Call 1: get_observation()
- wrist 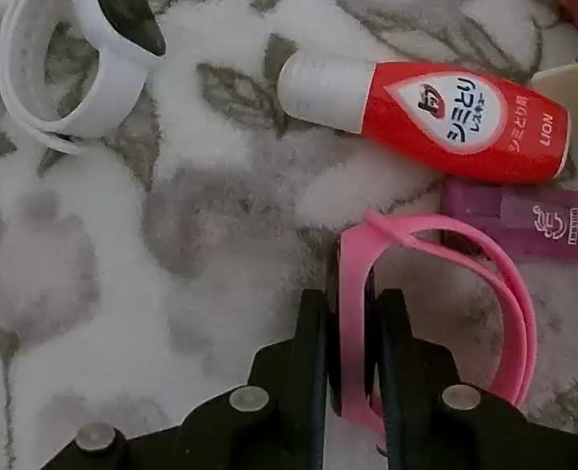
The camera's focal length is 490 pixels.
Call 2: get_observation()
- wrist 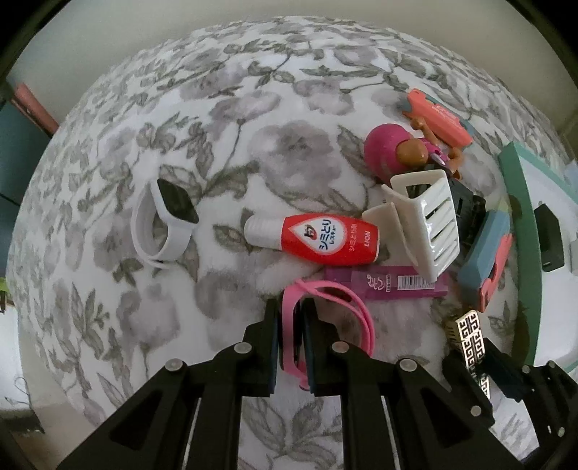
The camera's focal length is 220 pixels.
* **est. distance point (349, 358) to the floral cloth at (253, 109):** 198 mm
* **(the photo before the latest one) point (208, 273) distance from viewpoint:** 131 mm
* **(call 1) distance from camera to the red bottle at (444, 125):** 111 mm
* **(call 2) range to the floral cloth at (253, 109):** 169 mm
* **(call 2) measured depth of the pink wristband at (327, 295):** 106 mm
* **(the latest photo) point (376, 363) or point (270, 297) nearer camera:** point (376, 363)
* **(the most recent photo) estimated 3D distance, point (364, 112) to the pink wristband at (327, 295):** 157 mm
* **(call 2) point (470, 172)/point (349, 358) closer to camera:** point (349, 358)
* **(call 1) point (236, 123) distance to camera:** 134 mm
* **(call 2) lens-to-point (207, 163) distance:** 157 mm
